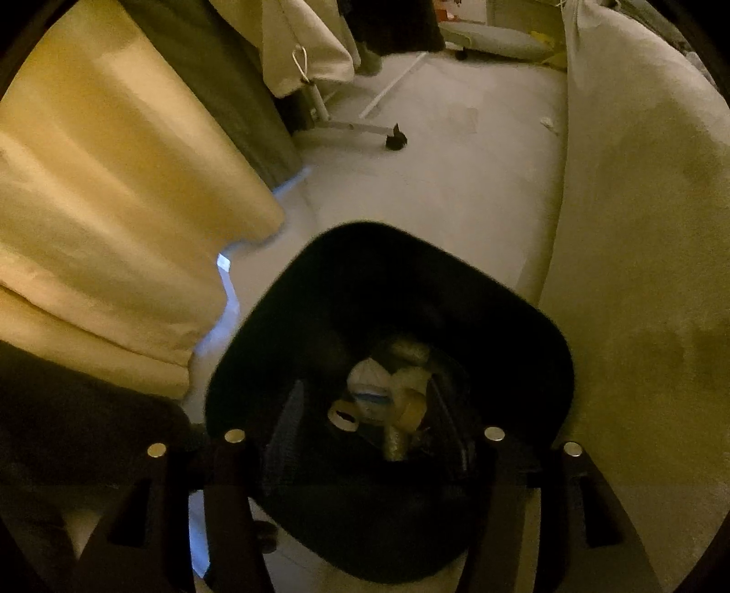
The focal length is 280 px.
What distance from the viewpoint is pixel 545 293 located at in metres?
0.314

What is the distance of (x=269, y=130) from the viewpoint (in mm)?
453

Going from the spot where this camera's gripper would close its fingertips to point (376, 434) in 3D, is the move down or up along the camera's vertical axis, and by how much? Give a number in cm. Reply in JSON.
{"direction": "down", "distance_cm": 14.8}

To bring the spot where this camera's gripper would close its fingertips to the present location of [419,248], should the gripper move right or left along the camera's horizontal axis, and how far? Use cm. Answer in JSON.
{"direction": "right", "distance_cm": 3.6}

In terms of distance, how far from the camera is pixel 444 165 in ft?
1.756

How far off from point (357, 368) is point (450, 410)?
0.328 metres

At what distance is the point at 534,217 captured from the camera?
1.489 ft

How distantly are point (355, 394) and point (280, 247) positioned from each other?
347mm

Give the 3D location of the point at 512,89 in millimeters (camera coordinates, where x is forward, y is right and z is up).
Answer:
(589, 466, 687)

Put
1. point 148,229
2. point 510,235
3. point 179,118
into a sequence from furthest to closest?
point 510,235, point 148,229, point 179,118

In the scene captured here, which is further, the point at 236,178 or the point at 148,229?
the point at 236,178

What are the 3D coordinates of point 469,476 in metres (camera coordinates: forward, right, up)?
(0.061, 0.028, -0.045)

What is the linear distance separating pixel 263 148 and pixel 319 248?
0.435 metres

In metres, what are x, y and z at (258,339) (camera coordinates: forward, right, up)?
(0.205, -0.082, -0.026)

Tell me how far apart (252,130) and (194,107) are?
0.624 feet

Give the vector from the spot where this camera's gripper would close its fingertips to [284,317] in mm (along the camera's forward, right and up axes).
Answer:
(89, -66, 27)

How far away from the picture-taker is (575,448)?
5.8 cm

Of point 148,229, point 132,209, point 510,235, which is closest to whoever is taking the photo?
point 132,209

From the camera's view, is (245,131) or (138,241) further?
(245,131)

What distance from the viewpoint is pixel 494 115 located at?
562 mm

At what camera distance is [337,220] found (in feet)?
1.799

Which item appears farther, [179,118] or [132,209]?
[132,209]

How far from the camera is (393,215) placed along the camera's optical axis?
523 millimetres

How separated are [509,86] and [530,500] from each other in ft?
3.331

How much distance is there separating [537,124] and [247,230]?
0.776 metres

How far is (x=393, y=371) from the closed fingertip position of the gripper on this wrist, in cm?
28.2

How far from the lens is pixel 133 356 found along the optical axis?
1.362 feet
